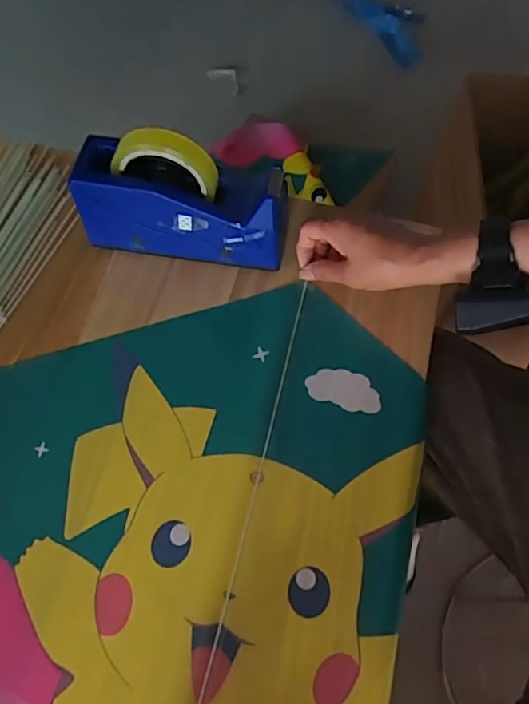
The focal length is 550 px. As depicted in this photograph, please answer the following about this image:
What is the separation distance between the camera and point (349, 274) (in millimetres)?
512

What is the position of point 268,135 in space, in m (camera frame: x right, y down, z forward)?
(0.008, -0.488, 1.232)

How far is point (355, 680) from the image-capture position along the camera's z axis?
41.5 cm

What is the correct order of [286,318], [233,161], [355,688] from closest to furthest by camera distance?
1. [355,688]
2. [286,318]
3. [233,161]

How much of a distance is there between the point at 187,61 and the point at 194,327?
1.072 metres

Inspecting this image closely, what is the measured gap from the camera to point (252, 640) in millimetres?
429

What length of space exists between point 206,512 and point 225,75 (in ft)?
4.182

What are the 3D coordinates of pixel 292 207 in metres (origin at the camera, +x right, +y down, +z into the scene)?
(0.031, -0.163, 0.615)

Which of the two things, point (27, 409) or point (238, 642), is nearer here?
point (238, 642)

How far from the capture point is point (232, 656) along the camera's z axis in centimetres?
42.4

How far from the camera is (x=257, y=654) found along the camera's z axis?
0.425 m

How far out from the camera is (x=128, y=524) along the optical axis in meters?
0.469

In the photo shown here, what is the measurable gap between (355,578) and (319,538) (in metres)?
0.042

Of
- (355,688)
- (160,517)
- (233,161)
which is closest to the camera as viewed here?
(355,688)

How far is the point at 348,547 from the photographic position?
18.19 inches

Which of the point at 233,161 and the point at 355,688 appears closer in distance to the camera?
the point at 355,688

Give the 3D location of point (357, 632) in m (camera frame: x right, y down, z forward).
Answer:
(0.073, 0.221, 0.432)

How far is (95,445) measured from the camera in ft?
1.642

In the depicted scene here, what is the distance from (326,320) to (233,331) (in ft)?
0.304

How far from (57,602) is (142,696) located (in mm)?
99

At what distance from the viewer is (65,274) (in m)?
0.569

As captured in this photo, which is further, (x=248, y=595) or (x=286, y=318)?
(x=286, y=318)

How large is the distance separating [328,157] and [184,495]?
974mm
